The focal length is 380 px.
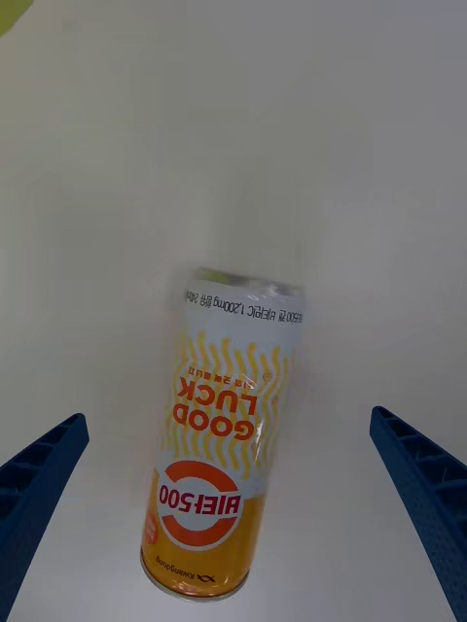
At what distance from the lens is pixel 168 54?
182 mm

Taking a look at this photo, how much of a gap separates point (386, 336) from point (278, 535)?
11.9 centimetres

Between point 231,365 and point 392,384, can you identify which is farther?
point 392,384

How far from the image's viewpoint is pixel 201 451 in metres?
0.15

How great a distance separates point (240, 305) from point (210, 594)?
0.12m

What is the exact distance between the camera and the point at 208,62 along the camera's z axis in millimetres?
182

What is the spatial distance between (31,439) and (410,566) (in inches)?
8.32

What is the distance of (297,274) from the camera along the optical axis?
0.19 m

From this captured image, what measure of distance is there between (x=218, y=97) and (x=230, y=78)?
1.1 cm

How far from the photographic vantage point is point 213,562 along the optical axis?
0.15 meters

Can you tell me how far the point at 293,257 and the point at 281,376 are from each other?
6.5cm

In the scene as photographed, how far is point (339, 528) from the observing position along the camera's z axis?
0.656ft

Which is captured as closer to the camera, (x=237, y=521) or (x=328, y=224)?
(x=237, y=521)

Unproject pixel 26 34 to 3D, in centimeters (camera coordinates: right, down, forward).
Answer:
(-10.0, -13.6, 18.4)

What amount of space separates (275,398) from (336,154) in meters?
0.12

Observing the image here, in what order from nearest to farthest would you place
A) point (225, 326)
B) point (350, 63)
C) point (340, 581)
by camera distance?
point (225, 326), point (350, 63), point (340, 581)

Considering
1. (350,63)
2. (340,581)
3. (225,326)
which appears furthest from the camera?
(340,581)

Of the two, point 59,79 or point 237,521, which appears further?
point 59,79

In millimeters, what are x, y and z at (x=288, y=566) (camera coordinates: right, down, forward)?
(30, 136, 203)

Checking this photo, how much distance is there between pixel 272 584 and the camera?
0.20 meters

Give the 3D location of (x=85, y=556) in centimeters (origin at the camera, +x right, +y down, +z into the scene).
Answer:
(-8.0, 13.3, 20.7)

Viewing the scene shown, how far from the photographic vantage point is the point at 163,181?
188 millimetres

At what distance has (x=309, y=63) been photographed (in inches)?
7.09
